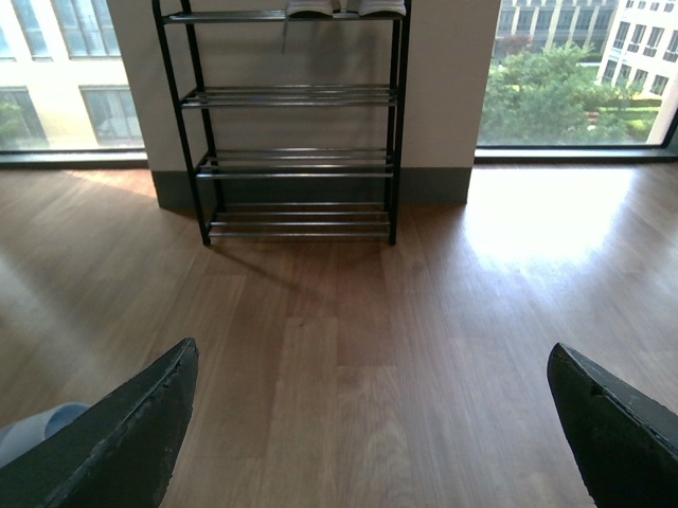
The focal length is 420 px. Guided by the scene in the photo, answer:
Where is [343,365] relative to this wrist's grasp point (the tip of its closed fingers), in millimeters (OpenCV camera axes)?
(0, 165, 641)

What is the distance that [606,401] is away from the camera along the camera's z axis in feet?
0.256

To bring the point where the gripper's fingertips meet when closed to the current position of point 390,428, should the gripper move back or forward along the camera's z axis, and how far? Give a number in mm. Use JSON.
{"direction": "forward", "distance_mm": 541}

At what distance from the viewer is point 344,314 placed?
852mm

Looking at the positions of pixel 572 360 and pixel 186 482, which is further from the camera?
pixel 186 482

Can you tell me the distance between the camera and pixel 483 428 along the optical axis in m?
0.635

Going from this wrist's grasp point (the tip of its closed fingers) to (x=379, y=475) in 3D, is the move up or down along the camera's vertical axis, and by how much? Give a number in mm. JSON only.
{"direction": "down", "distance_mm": 278}

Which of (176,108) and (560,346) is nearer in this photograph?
(560,346)

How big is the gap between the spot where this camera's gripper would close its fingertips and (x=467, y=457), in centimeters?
59.0

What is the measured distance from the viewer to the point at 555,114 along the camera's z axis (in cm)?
151.6

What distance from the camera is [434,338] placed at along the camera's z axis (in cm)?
79.2

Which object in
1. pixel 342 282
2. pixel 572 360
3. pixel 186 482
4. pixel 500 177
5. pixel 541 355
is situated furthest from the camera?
pixel 500 177

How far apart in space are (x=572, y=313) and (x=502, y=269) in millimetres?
182

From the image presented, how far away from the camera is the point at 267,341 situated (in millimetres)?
793

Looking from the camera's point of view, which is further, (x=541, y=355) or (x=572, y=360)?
(x=541, y=355)

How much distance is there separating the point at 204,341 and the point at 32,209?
900mm

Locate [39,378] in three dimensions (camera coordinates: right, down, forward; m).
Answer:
(-0.518, 0.206, 0.722)

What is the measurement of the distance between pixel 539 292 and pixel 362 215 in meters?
0.517

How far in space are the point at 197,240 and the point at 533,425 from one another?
2.859 ft

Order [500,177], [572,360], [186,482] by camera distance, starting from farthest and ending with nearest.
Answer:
[500,177] > [186,482] > [572,360]

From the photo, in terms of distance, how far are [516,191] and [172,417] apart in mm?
1393

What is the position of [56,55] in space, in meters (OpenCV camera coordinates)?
(-0.959, -0.692, 1.417)

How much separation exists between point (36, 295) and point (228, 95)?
65.9cm

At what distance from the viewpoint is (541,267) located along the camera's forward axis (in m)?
0.975

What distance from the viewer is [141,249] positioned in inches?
42.41

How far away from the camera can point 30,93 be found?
149.0 centimetres

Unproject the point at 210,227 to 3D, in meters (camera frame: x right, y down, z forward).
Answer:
(-0.356, -0.089, 1.164)
